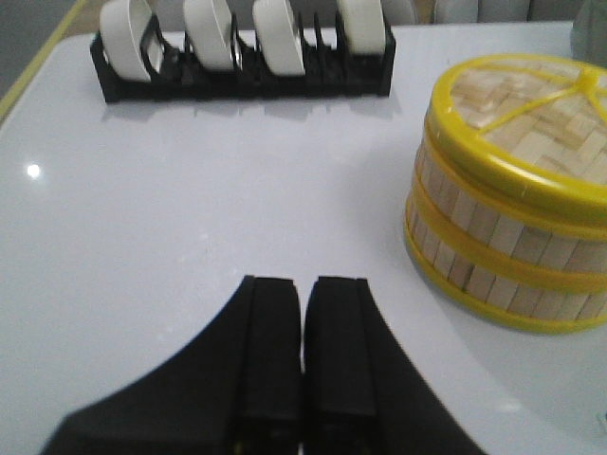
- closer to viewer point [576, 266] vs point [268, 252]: Point [576, 266].
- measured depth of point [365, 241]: 0.474 metres.
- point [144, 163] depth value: 0.565 metres.
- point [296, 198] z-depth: 0.522 metres.
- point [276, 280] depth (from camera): 0.113 metres.
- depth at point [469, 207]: 0.363 metres.
